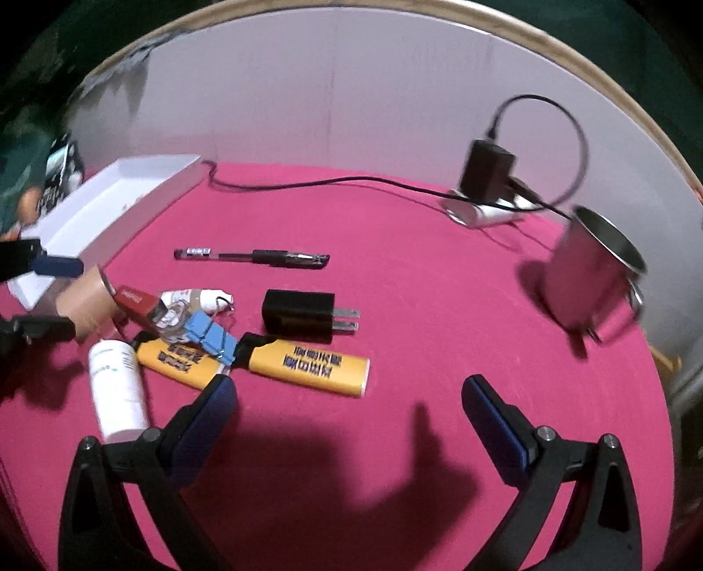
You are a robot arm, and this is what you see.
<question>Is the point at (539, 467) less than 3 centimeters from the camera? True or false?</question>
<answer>false</answer>
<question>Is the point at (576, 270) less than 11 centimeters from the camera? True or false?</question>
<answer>false</answer>
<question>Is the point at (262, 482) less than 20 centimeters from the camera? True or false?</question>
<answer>true</answer>
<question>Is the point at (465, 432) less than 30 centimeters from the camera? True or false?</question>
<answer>true</answer>
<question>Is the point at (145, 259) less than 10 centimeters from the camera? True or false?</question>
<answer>false</answer>
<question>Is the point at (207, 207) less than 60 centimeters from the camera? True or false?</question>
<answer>true</answer>
